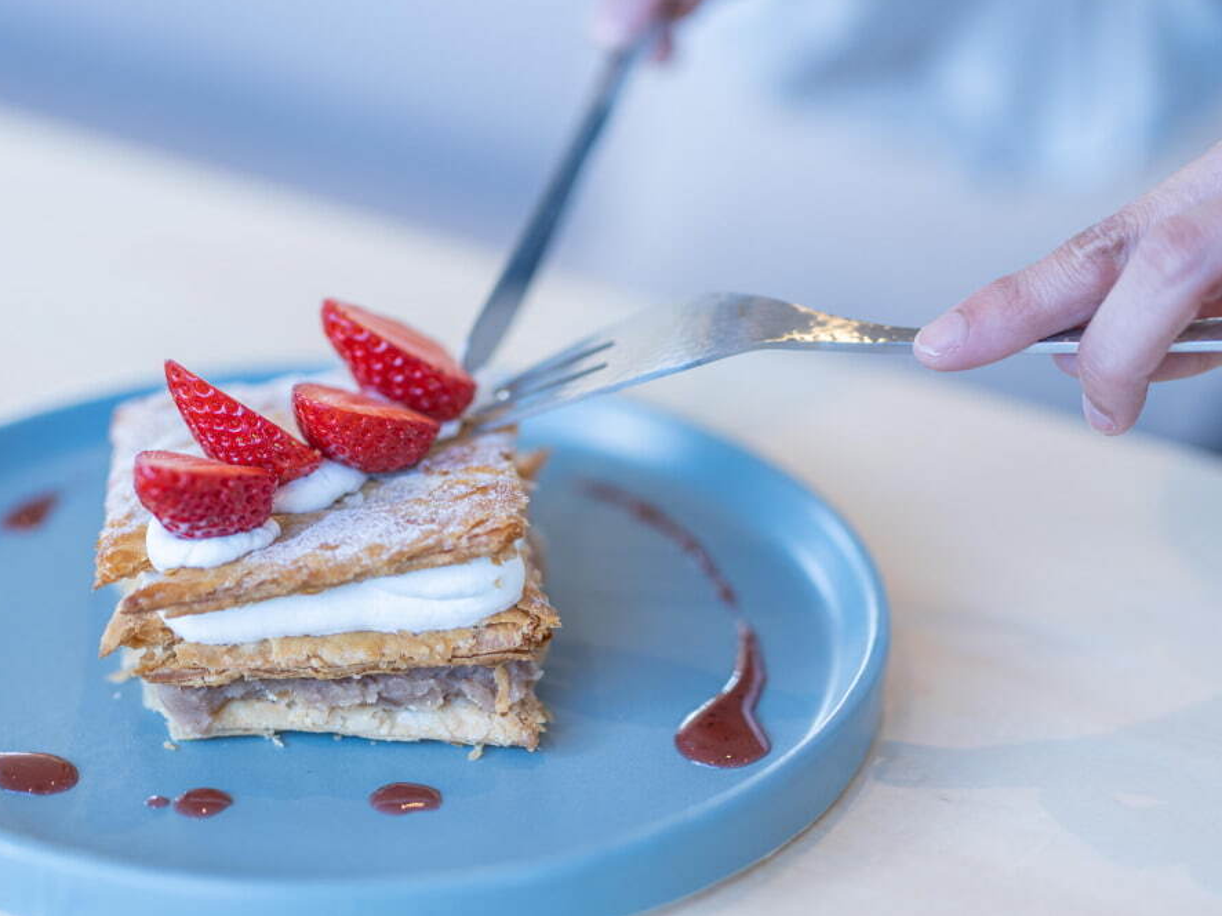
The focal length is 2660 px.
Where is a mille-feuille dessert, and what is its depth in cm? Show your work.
Location: (328, 553)
Endpoints: (113, 483), (552, 628)
Apparent size = sqrt((552 - 113)^2 + (628 - 483)^2) = 462 px
Physical size: about 8.8 cm
Depth = focal length * physical size / apparent size = 2660 * 8.8 / 462 = 50.7 cm
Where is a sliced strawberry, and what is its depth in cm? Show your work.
Location: (237, 429)
Endpoints: (168, 384), (309, 471)
Apparent size = sqrt((309 - 168)^2 + (471 - 384)^2) = 166 px
Physical size: about 3.2 cm
Depth = focal length * physical size / apparent size = 2660 * 3.2 / 166 = 51.3 cm
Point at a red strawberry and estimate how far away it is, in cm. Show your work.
Location: (399, 360)
Endpoints: (320, 312), (466, 404)
Apparent size = sqrt((466 - 320)^2 + (404 - 312)^2) = 173 px
Physical size: about 3.5 cm
Depth = focal length * physical size / apparent size = 2660 * 3.5 / 173 = 53.8 cm
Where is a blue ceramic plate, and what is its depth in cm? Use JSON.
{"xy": [320, 791], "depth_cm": 49.5}
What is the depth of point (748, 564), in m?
0.57
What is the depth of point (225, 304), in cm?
69.0
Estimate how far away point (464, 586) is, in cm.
50.2
